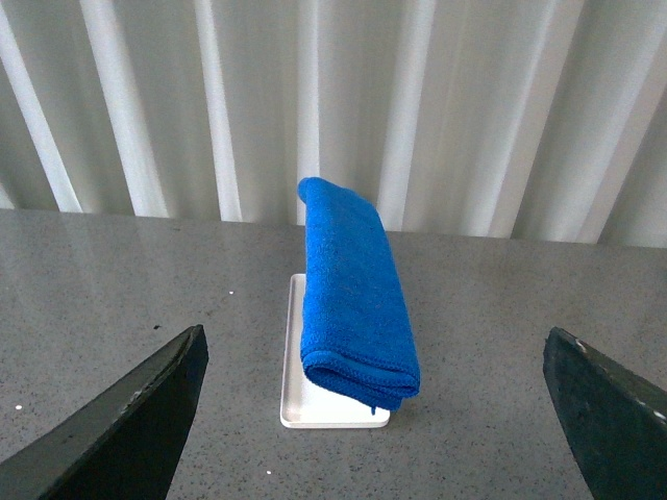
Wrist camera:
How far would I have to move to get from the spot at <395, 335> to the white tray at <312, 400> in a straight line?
0.134 m
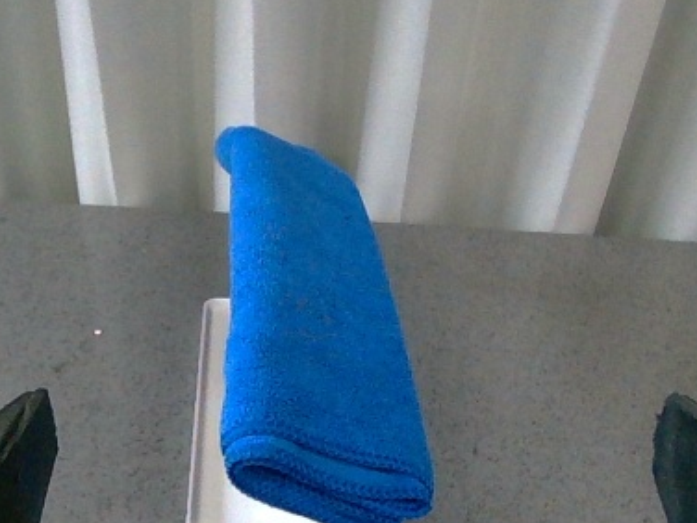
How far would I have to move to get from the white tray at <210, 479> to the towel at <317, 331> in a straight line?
0.140 m
